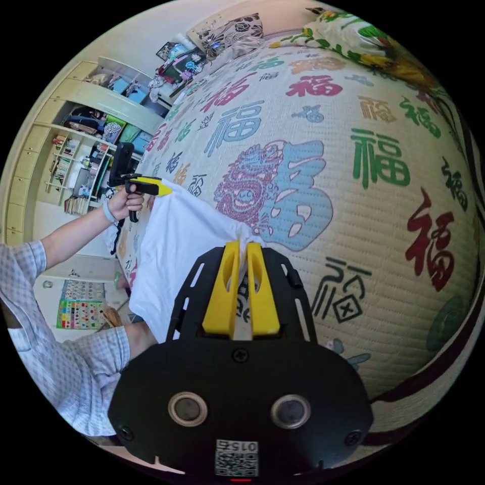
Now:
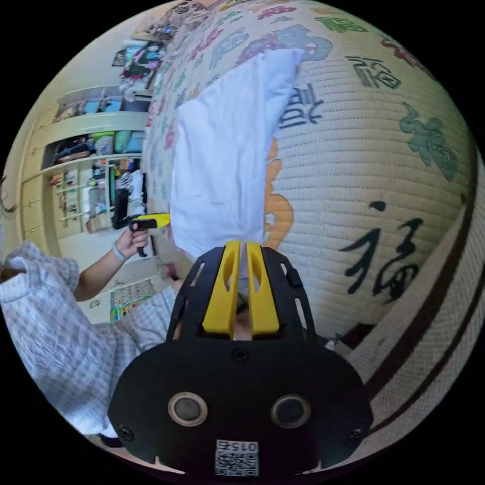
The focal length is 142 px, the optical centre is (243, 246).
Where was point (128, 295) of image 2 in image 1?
[80, 292]
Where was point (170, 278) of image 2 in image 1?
[124, 290]
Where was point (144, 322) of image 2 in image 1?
[99, 353]
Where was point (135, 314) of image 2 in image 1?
[91, 343]
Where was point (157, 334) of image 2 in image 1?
[108, 366]
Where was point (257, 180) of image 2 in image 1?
hidden
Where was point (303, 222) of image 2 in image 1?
hidden
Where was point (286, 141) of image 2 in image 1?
hidden
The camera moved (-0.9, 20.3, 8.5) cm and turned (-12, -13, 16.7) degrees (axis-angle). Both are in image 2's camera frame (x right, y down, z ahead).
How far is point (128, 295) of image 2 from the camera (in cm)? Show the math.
Same point in image 1: (80, 292)
Lens distortion: too large to triangulate
Depth by eye ≈ 167.6 cm
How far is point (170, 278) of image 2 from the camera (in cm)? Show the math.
Same point in image 1: (124, 290)
Lens distortion: too large to triangulate
Depth by eye ≈ 210.0 cm
